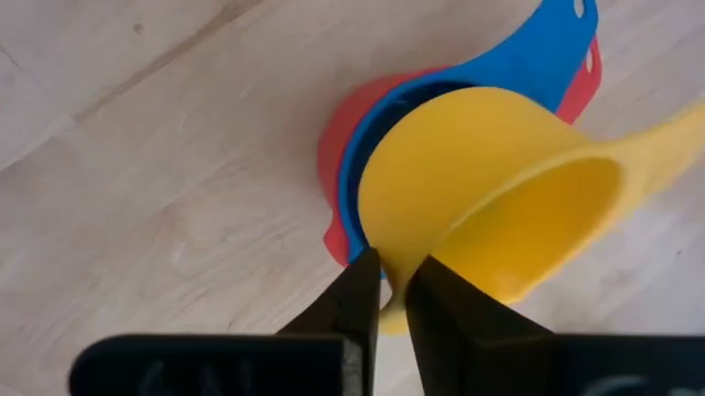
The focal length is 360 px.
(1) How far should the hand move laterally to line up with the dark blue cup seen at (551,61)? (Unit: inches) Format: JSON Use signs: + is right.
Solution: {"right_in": 2.6}
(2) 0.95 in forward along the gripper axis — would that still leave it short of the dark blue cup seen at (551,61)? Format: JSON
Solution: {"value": true}
